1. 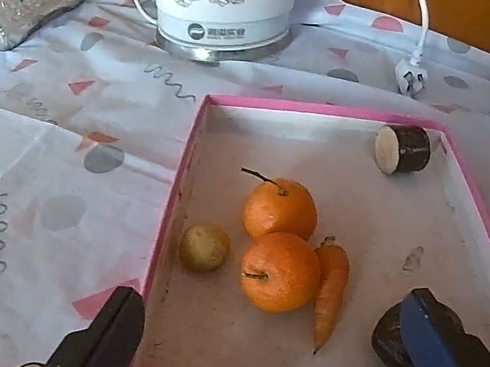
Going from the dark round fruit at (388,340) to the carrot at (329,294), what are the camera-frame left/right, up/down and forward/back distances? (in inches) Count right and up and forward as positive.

-1.0, +0.7, +0.9

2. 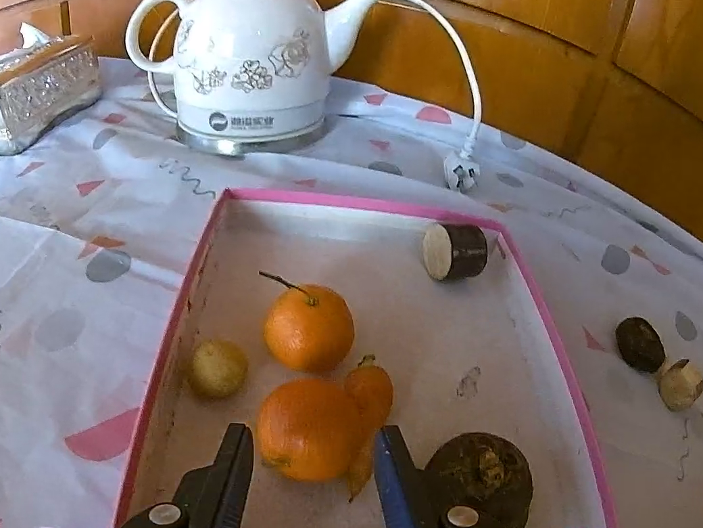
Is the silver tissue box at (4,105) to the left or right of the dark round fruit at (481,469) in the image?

left

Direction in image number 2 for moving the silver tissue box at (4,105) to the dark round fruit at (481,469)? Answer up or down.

down

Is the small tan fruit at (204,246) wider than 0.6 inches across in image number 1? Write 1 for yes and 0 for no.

1

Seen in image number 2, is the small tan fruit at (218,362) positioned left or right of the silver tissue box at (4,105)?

right

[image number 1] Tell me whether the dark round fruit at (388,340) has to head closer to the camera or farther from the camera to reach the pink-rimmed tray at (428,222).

farther

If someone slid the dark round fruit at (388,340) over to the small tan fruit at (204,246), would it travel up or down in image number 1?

up

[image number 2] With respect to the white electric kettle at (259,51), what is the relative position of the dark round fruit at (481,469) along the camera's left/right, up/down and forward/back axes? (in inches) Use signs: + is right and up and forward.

+4.0, -10.6, -5.4

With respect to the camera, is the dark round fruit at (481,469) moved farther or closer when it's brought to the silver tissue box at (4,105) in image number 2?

farther

